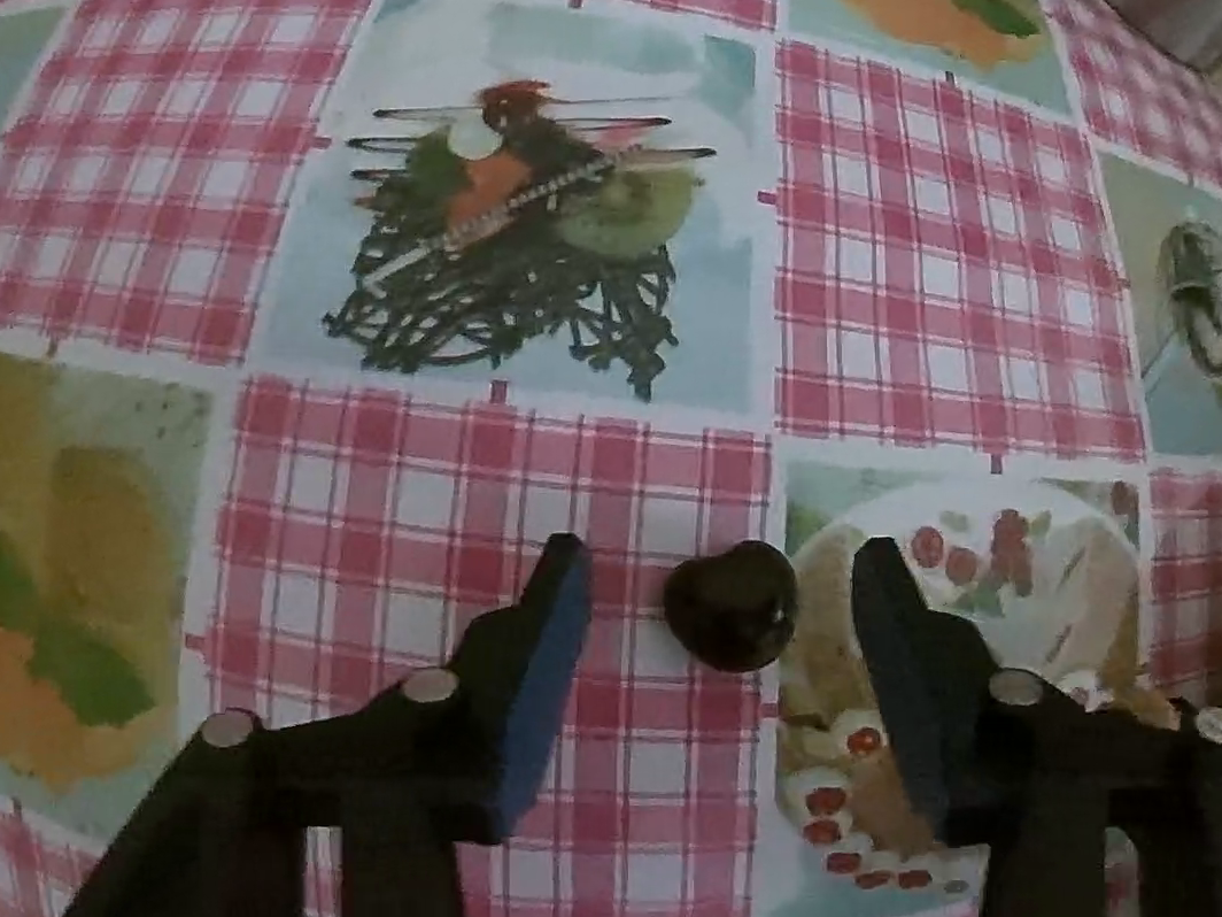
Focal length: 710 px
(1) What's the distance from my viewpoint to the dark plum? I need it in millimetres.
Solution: 128
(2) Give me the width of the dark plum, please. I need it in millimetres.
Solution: 26
